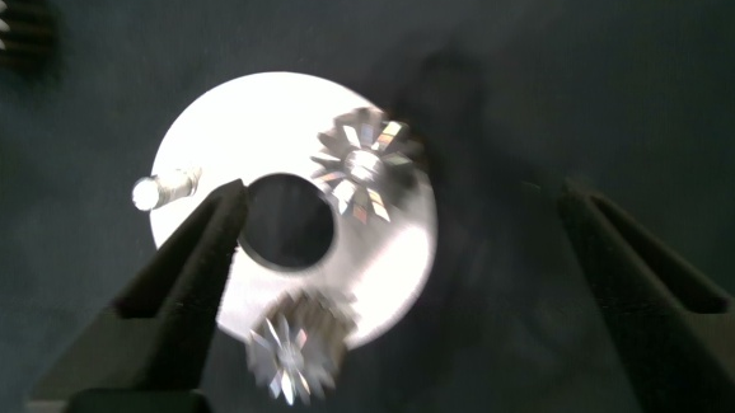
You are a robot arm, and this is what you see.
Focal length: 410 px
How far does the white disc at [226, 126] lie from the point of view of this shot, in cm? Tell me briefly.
I'd estimate 18.2 cm.

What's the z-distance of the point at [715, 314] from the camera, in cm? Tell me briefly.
Maybe 7.6 cm.

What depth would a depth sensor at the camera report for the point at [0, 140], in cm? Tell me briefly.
It's about 21.2 cm away.

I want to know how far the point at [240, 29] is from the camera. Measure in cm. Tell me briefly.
About 18.0 cm.

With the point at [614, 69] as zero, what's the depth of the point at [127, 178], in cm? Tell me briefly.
The gap is 4.3 cm.

